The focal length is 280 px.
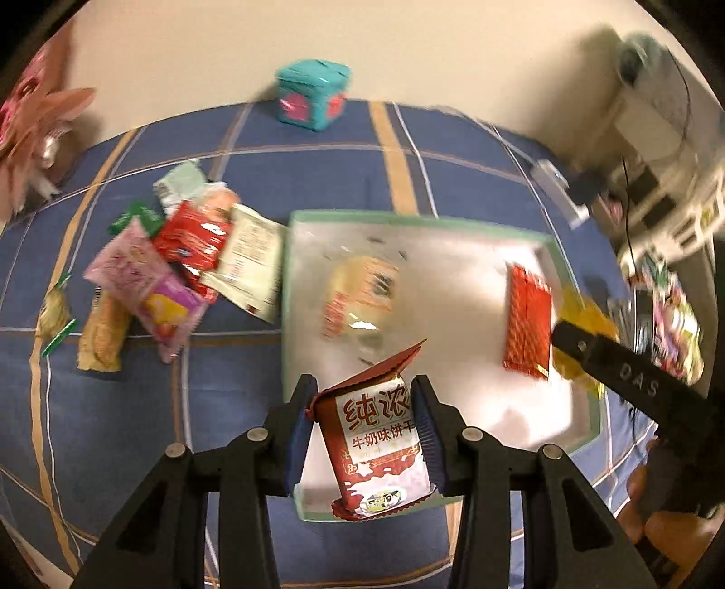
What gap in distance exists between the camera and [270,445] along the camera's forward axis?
74 millimetres

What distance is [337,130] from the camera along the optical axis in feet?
0.981

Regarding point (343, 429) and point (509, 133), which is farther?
point (509, 133)

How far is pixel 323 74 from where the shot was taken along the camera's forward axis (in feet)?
0.754

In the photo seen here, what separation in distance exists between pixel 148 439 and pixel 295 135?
0.350m

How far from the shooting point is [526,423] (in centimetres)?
19.8

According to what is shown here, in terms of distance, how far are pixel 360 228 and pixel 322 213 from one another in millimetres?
35

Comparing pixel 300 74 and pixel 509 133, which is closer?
pixel 300 74

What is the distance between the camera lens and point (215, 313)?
0.194 metres

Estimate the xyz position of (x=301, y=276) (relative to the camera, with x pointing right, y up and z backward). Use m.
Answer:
(-0.045, 0.026, -0.205)

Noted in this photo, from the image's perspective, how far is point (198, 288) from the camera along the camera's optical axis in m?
0.174

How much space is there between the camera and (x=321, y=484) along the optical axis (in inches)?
6.31

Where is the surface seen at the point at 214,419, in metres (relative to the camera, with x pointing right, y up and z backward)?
(-0.103, -0.076, -0.166)

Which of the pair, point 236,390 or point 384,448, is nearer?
point 384,448

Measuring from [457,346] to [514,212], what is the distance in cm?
20.9

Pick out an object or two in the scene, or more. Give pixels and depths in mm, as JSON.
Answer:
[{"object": "green-rimmed white tray", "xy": [408, 220], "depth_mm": 224}, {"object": "red-and-white biscuit packet", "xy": [376, 446], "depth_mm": 99}]

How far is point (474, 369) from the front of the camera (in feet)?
0.687

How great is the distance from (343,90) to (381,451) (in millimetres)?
381
